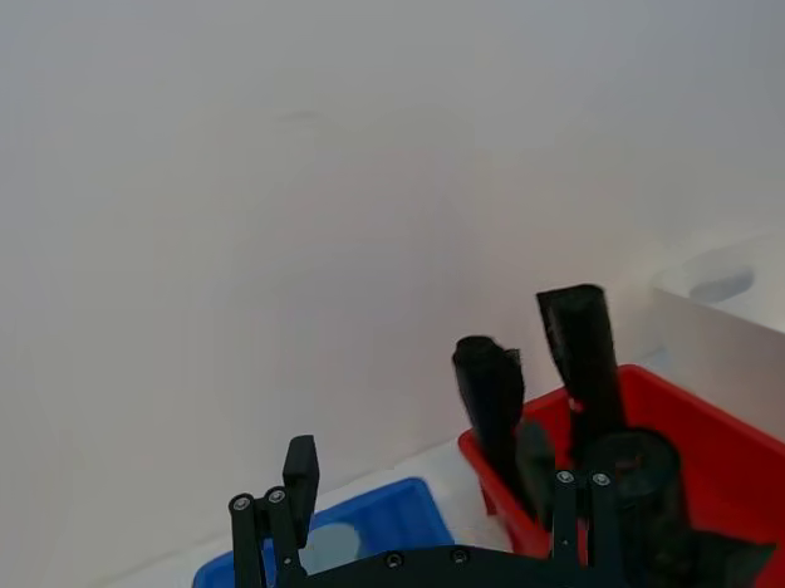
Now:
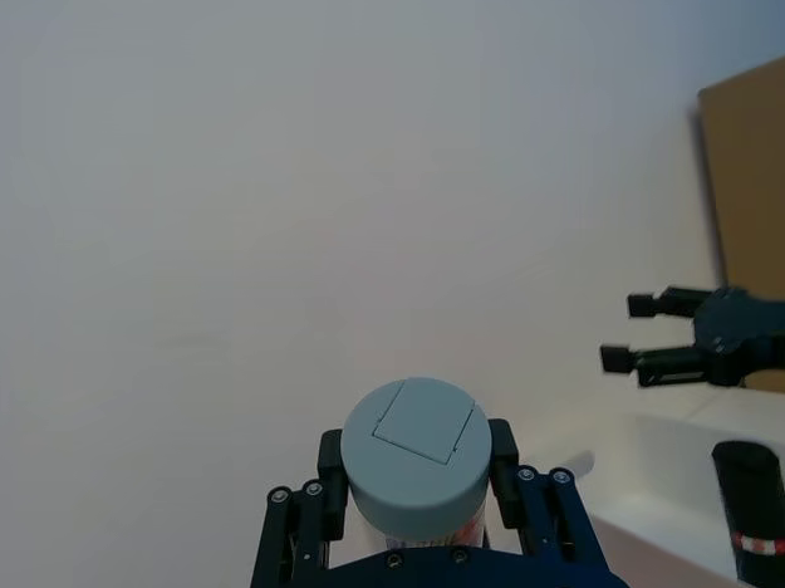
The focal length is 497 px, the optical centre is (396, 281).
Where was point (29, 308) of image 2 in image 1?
[156, 78]
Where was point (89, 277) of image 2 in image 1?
[205, 46]
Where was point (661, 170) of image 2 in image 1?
out of view
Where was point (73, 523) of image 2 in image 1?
[218, 282]
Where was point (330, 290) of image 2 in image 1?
[453, 67]
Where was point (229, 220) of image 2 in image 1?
out of view
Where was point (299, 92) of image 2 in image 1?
out of view
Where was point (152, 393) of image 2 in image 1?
[274, 170]
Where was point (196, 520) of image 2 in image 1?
[322, 293]
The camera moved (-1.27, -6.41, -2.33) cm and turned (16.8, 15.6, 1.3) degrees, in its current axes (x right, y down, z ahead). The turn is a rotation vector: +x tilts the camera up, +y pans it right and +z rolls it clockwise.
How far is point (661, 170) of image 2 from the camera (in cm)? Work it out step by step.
Match in image 1: out of view, so can't triangulate
Estimated depth ≈ 79.3 cm
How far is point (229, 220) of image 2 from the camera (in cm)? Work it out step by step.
Match in image 1: out of view, so can't triangulate
Estimated depth ≈ 44.5 cm
